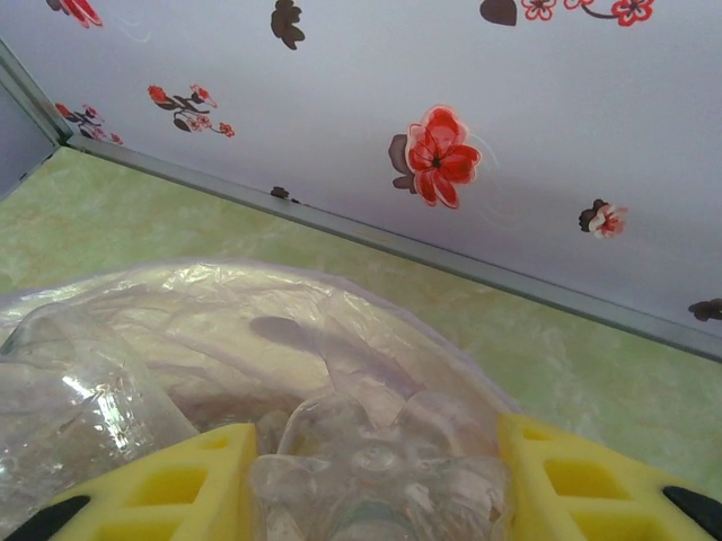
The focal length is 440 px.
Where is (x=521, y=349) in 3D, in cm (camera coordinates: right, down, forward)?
(15.3, 7.6, 42.5)

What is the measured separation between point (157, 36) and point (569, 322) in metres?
0.506

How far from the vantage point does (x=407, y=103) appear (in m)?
0.377

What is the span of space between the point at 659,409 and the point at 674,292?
111 millimetres

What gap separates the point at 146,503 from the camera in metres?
0.063

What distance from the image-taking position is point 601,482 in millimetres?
64

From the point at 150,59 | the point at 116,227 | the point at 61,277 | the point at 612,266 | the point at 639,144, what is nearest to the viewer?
the point at 639,144

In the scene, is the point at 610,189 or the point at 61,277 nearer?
the point at 610,189

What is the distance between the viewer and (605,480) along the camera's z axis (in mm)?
64

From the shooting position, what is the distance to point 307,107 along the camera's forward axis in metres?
0.432

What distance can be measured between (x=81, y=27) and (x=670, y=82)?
566 millimetres

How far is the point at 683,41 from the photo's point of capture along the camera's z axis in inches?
10.15

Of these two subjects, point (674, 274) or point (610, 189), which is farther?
point (674, 274)

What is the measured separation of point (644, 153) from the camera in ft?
1.054

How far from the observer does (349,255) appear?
0.500 metres

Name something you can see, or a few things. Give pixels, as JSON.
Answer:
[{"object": "clear bottle", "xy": [372, 485]}]

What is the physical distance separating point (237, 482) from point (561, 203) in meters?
0.388

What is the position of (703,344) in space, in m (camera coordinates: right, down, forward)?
(0.331, 0.071, 0.424)
